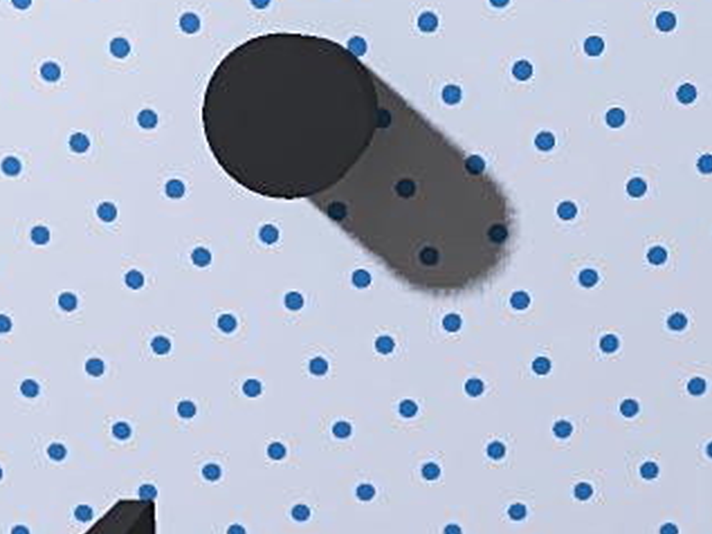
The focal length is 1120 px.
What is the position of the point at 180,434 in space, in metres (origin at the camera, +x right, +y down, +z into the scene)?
(-0.032, 0.031, 0.207)

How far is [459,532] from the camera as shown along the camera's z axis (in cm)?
20.7

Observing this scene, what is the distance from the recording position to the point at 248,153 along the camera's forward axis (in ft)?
0.553

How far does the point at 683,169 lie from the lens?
0.191 metres

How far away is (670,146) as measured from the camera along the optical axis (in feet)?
0.625

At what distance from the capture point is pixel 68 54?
0.196 meters

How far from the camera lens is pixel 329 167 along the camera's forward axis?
0.168m

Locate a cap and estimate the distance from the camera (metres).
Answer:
(288, 113), 0.167 metres

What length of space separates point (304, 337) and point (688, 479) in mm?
75

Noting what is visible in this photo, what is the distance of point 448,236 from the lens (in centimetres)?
19.7

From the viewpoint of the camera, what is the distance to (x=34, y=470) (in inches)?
8.30

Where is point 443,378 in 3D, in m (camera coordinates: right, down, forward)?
(0.016, 0.020, 0.202)
